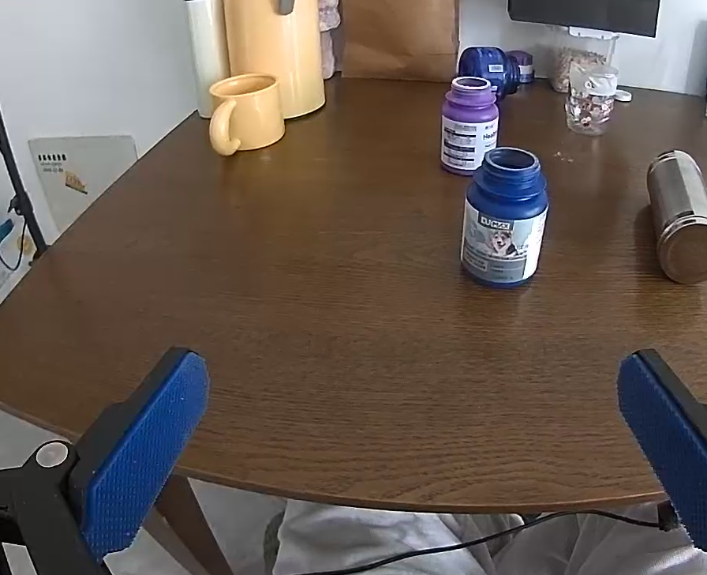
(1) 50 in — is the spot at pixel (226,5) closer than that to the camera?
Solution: yes
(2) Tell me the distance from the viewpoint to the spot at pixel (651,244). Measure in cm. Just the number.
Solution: 39.7
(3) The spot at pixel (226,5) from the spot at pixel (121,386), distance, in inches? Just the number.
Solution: 20.7
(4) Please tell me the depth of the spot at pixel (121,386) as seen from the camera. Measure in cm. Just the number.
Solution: 31.5
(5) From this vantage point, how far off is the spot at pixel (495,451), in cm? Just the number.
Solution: 26.5
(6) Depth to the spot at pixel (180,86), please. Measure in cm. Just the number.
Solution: 95.1
